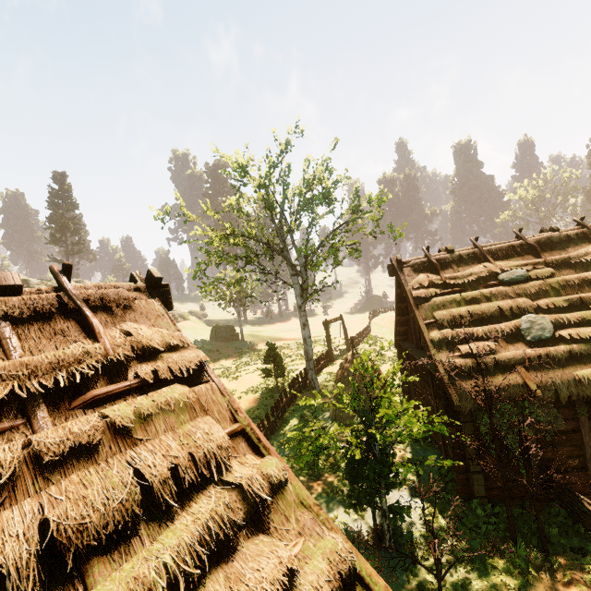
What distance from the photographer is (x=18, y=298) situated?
4.08 m

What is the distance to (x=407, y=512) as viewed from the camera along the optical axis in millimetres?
7969

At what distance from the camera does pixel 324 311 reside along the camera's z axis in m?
79.4

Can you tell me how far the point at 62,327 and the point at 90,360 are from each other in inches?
33.0

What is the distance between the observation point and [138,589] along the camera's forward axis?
7.93ft

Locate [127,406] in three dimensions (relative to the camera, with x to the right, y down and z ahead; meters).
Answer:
(-2.02, 1.34, 3.56)

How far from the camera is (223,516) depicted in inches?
122

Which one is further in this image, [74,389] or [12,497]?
[74,389]

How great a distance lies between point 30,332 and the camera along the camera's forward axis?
3.96 metres

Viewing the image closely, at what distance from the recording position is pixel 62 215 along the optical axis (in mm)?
41594

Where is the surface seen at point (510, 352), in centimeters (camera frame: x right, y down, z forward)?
(656, 173, 902)

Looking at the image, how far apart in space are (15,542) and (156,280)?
413 cm

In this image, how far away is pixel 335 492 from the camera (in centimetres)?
1062

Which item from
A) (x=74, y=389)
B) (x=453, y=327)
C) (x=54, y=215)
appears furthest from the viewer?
(x=54, y=215)

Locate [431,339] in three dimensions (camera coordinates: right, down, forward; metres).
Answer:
(4.68, 1.51, 10.16)

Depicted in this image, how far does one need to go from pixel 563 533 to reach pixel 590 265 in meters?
8.70

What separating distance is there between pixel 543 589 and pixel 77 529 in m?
9.15

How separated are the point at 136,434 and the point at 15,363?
1.63 metres

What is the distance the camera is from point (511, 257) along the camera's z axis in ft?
38.5

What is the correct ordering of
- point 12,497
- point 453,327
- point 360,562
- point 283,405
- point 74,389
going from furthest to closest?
point 283,405, point 453,327, point 74,389, point 360,562, point 12,497

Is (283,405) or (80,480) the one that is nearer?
(80,480)

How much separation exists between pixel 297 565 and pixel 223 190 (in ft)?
267

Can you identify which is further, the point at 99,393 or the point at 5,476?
the point at 99,393
